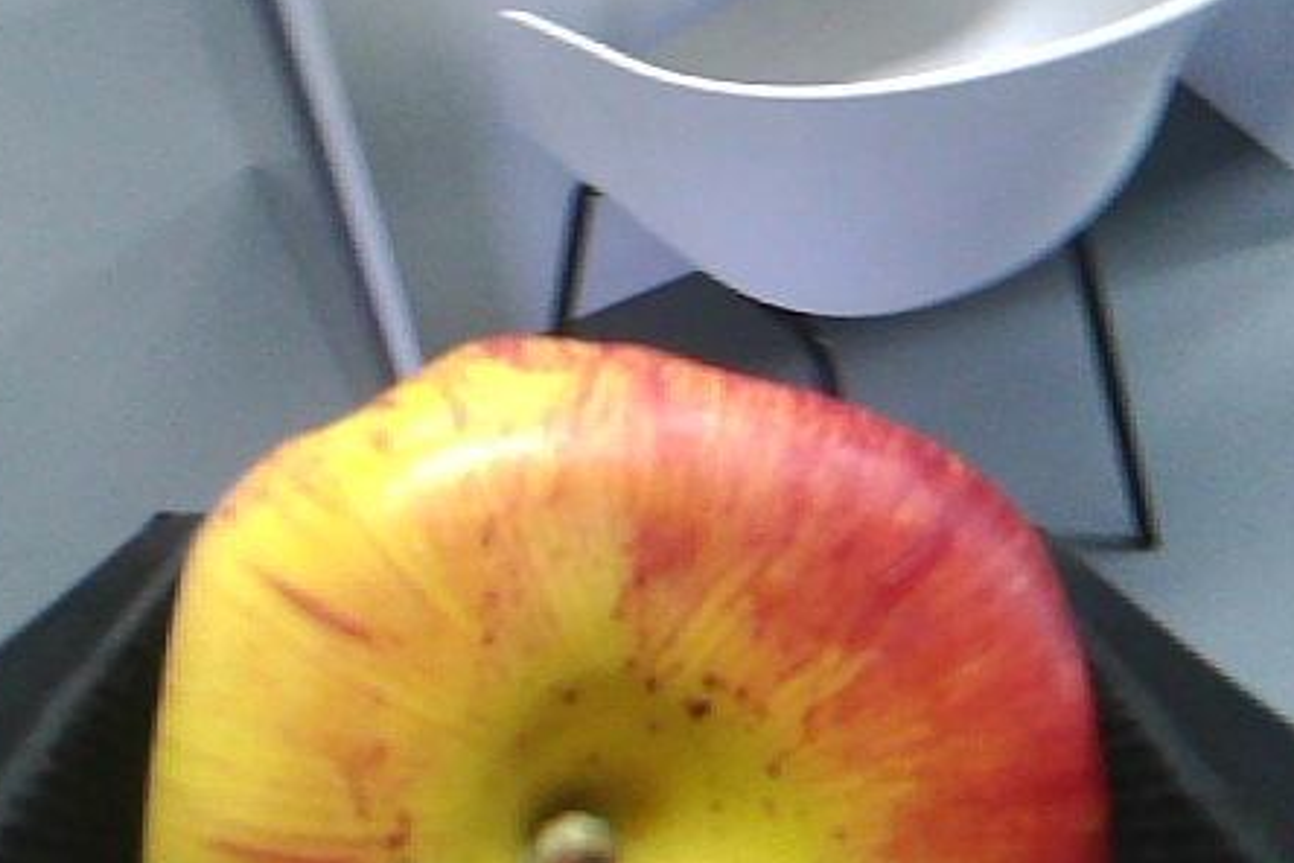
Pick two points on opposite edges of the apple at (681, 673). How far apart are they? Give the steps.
Physical size ≈ 6.1 cm
Opposite edges: (167, 673), (1088, 673)
Size in pixels = 1088 - 167 = 921 px
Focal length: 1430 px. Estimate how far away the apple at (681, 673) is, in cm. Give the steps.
Depth = focal length · physical size / size in pixels = 1430 · 6.1 / 921 = 9.5 cm
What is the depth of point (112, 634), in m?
0.098
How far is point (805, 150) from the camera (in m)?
0.873
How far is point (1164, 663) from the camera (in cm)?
10.0
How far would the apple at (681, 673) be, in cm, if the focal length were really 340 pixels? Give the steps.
Depth = focal length · physical size / size in pixels = 340 · 6.1 / 921 = 2.3 cm
